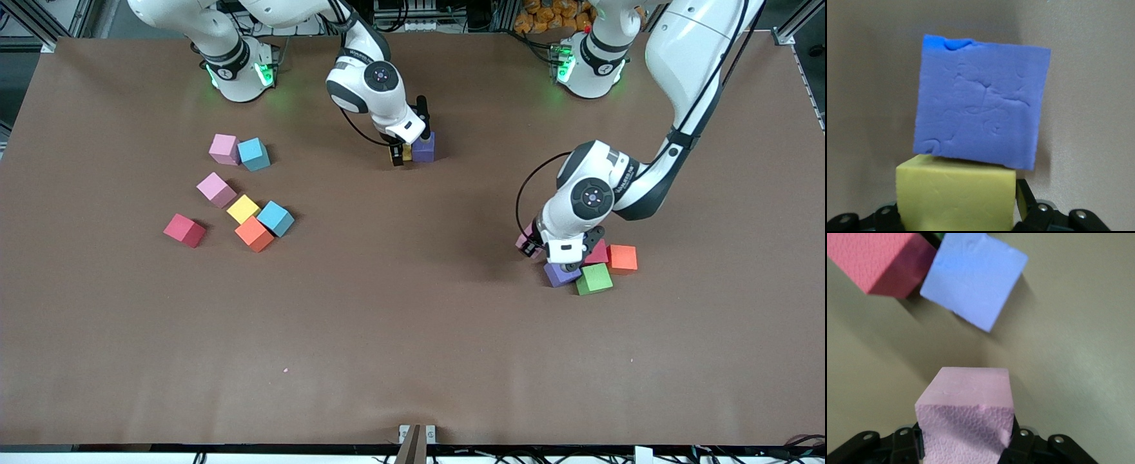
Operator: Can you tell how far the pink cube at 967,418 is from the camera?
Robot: 11 centimeters
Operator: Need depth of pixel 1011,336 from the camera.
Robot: 20 centimeters
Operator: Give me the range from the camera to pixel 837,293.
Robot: 21 centimeters
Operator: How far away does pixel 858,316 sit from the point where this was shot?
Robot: 21 centimeters
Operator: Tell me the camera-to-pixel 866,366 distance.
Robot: 22 centimeters
